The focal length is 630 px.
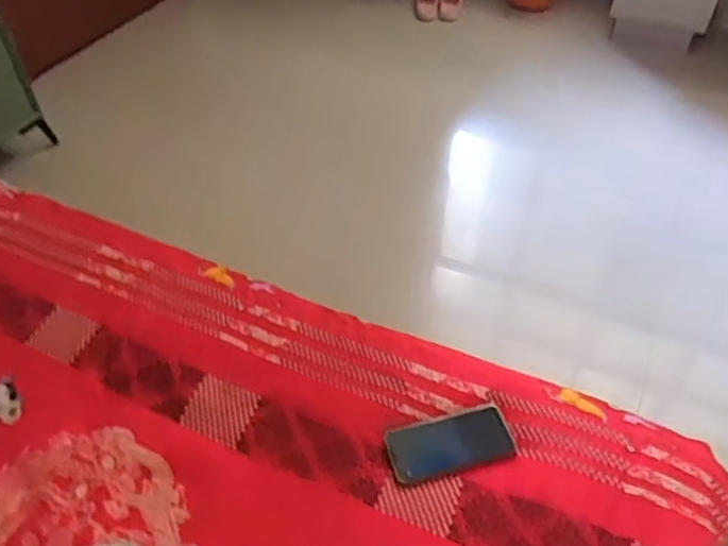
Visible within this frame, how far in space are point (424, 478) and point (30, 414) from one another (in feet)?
1.80

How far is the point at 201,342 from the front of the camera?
950 millimetres

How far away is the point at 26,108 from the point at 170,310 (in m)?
1.61

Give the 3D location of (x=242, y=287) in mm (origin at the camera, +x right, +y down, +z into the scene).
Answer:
(-201, 24, 1036)

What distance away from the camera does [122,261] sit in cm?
109.0

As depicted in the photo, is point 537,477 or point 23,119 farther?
point 23,119

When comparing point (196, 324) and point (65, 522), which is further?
point (196, 324)

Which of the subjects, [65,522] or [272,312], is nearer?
[65,522]

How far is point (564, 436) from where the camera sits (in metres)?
0.82

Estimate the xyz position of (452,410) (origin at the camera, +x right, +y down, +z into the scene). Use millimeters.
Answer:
(122, 191, 868)

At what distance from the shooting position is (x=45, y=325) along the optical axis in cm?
100.0

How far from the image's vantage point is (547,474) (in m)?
0.80

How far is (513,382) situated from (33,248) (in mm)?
864

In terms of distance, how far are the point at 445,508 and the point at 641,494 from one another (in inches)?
9.37

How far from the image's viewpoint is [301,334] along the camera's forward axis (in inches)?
37.88

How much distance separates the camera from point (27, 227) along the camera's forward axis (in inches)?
45.46

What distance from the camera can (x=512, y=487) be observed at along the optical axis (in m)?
0.79

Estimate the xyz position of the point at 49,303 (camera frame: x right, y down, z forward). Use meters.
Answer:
(-0.516, 0.050, 1.018)

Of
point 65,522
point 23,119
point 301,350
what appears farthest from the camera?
point 23,119

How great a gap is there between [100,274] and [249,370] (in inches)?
13.51

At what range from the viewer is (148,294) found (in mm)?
1023

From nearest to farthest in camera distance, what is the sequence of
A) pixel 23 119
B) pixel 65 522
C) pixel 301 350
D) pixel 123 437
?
1. pixel 65 522
2. pixel 123 437
3. pixel 301 350
4. pixel 23 119

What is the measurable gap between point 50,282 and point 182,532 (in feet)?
1.76
